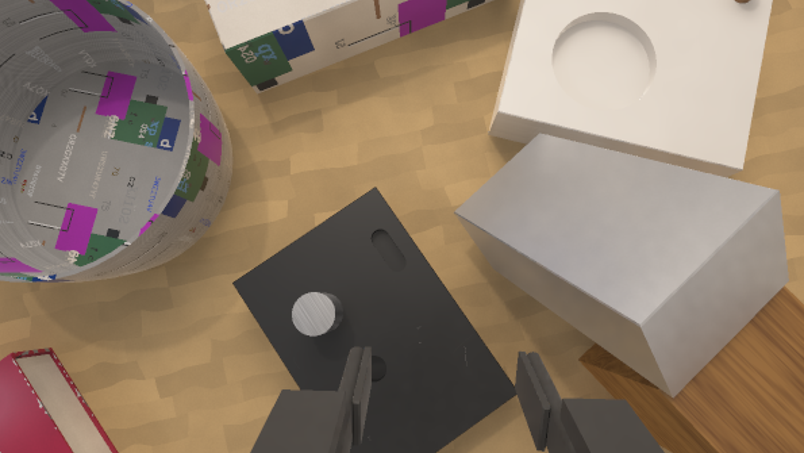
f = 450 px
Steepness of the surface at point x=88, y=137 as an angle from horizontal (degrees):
0
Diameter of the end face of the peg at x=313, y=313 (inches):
0.7
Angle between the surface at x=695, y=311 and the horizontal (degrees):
39
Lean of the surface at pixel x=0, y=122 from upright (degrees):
11
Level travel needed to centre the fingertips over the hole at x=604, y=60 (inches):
6.2
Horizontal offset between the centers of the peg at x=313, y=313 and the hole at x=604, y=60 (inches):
7.1
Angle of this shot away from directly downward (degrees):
10
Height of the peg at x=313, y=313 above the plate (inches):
0.8
